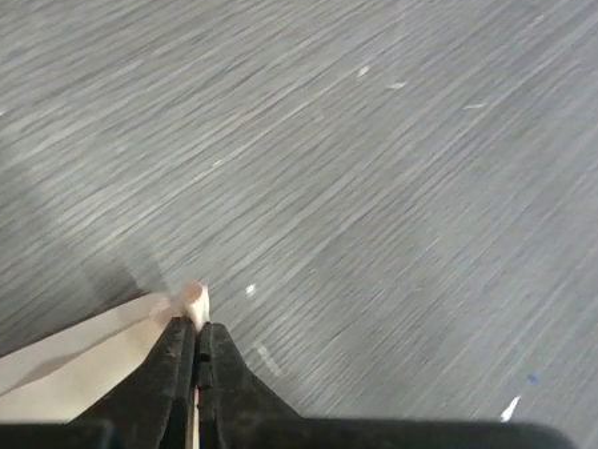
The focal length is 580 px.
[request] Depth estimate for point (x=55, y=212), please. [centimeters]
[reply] 14.0
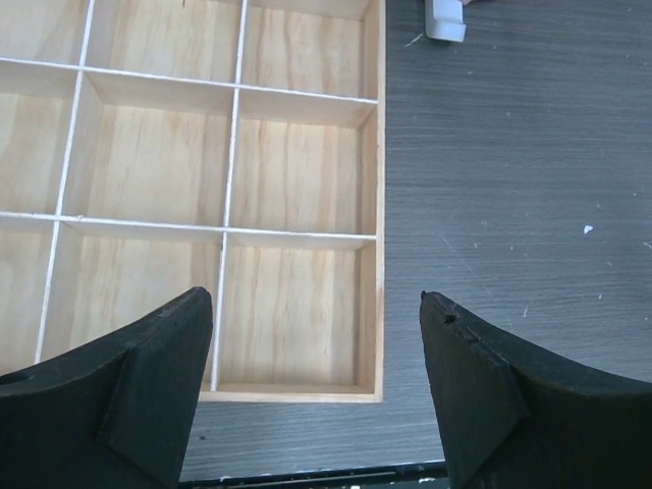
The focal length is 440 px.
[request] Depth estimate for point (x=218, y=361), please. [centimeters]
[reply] 29.5
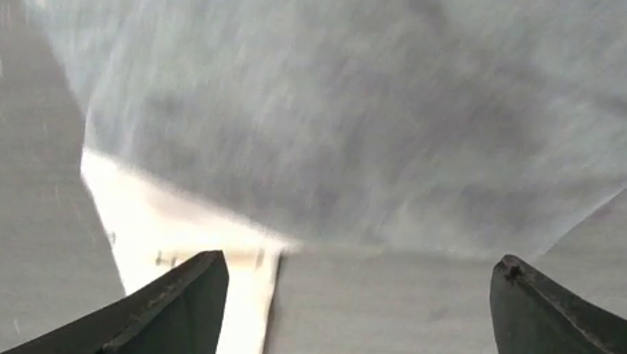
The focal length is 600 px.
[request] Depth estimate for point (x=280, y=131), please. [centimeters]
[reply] 22.7
